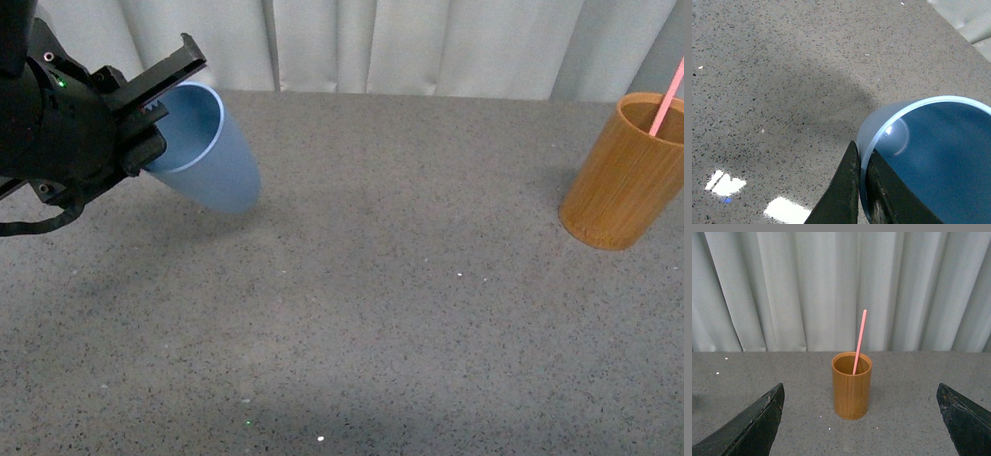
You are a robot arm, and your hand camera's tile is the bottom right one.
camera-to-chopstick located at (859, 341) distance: 39.9 cm
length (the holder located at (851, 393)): 14.9 cm
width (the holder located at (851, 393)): 7.5 cm
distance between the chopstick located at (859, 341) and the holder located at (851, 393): 10.9 cm
